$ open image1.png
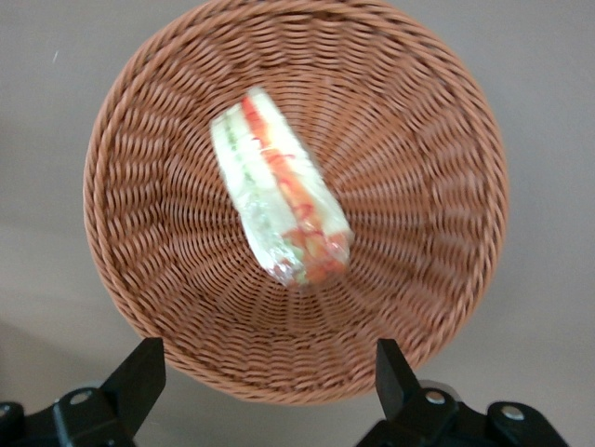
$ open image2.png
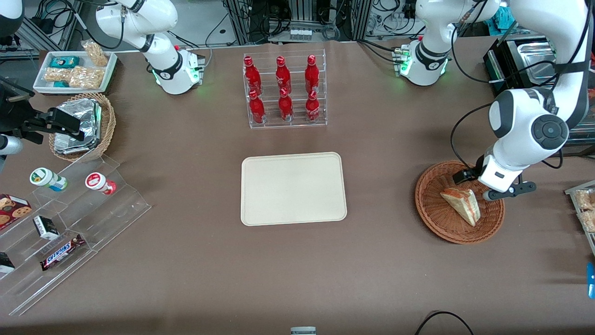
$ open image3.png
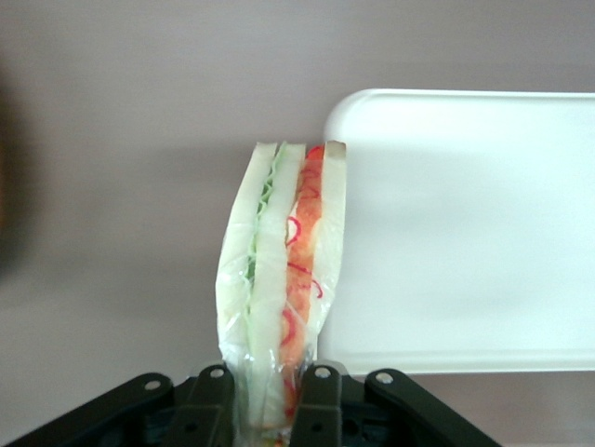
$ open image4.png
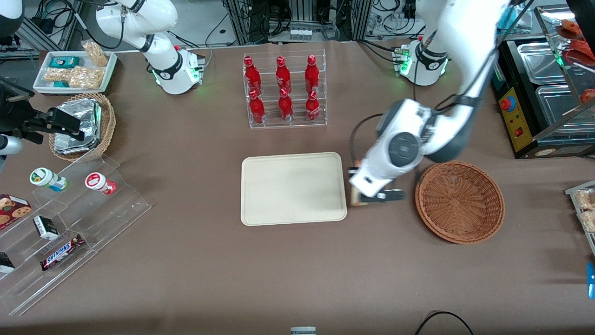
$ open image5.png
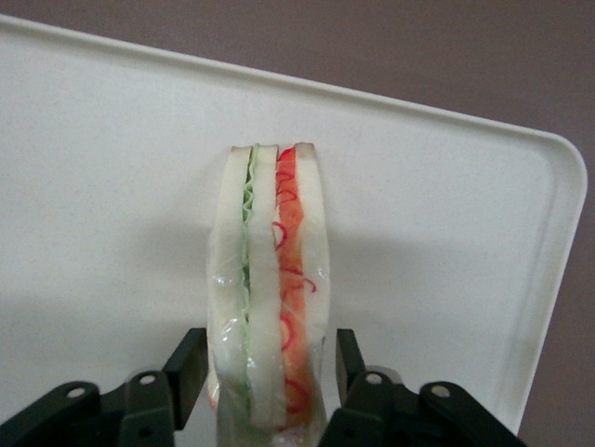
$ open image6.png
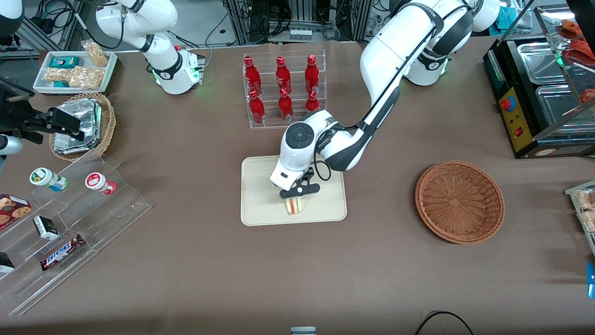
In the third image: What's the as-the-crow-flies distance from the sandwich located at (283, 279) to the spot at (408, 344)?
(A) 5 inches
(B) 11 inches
(B) 11 inches

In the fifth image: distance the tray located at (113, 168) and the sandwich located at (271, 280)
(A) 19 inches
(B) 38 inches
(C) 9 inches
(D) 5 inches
(D) 5 inches

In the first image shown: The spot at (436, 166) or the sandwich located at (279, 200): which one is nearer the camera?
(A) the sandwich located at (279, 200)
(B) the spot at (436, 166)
(A) the sandwich located at (279, 200)

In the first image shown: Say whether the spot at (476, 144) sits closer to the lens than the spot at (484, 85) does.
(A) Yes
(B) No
(A) Yes

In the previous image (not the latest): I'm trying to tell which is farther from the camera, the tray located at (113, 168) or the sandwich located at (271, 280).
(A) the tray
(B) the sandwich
(A) the tray

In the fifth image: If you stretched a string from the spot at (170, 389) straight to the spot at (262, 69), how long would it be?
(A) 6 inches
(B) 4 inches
(A) 6 inches

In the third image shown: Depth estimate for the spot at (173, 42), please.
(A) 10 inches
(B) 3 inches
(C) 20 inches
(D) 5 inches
(A) 10 inches

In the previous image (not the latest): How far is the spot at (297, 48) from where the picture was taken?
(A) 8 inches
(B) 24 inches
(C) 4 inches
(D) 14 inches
(A) 8 inches

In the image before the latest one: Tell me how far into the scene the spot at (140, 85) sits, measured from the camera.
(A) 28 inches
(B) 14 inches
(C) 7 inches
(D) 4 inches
(C) 7 inches

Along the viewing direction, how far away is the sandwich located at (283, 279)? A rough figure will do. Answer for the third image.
5 inches.

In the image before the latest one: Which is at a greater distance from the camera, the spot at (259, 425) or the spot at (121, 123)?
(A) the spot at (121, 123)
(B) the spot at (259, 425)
(A) the spot at (121, 123)

